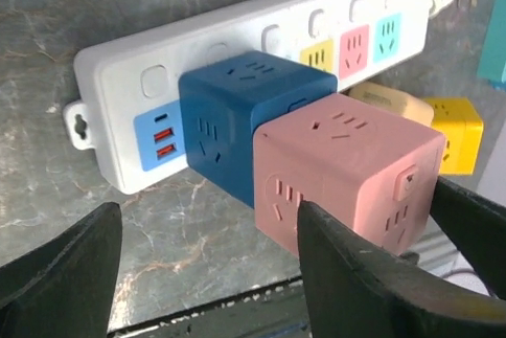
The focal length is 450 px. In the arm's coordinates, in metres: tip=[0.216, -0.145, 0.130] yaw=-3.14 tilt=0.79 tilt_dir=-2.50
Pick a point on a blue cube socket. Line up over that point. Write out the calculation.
Blue cube socket: pixel (240, 92)
Going straight down, the gripper lands at: (61, 111)
Gap right in the image: about 0.059 m
Gap up in the image: about 0.015 m
Image right, in the arm's axes = (cos(yaw), sin(yaw)) = (cos(-3.14), sin(-3.14)) = (-1.000, -0.002)
Image up, in the arm's axes = (-sin(yaw), cos(yaw)) = (0.002, -1.000)
Move = gap right * image right + gap up * image up = 0.059 * (-1.000, -0.002) + 0.015 * (0.002, -1.000) = (-0.059, -0.015) m
Goal = tip + move = (0.216, -0.145) + (-0.059, -0.015) = (0.157, -0.160) m
Distance to move = sqrt((-0.059)^2 + (-0.015)^2) = 0.061 m
Already lined up (within 0.02 m)? 0.061 >= 0.02, so no
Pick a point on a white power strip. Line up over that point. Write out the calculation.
White power strip: pixel (305, 22)
Going straight down, the gripper lands at: (61, 111)
Gap right in the image: about 0.154 m
Gap up in the image: about 0.031 m
Image right, in the arm's axes = (cos(yaw), sin(yaw)) = (cos(-3.14), sin(-3.14)) = (-1.000, -0.002)
Image up, in the arm's axes = (-sin(yaw), cos(yaw)) = (0.002, -1.000)
Move = gap right * image right + gap up * image up = 0.154 * (-1.000, -0.002) + 0.031 * (0.002, -1.000) = (-0.154, -0.031) m
Goal = tip + move = (0.216, -0.145) + (-0.154, -0.031) = (0.062, -0.176) m
Distance to move = sqrt((-0.154)^2 + (-0.031)^2) = 0.157 m
Already lined up (within 0.02 m)? 0.157 >= 0.02, so no
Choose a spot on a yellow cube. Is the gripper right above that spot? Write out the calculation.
Yellow cube: pixel (456, 124)
Going straight down, the gripper lands at: (61, 111)
Gap right in the image: about 0.343 m
Gap up in the image: about -0.077 m
Image right, in the arm's axes = (cos(yaw), sin(yaw)) = (cos(-3.14), sin(-3.14)) = (-1.000, -0.002)
Image up, in the arm's axes = (-sin(yaw), cos(yaw)) = (0.002, -1.000)
Move = gap right * image right + gap up * image up = 0.343 * (-1.000, -0.002) + (-0.077) * (0.002, -1.000) = (-0.343, 0.076) m
Goal = tip + move = (0.216, -0.145) + (-0.343, 0.076) = (-0.127, -0.069) m
Distance to move = sqrt((-0.343)^2 + 0.076^2) = 0.351 m
Lined up (within 0.02 m)? 0.351 >= 0.02, so no
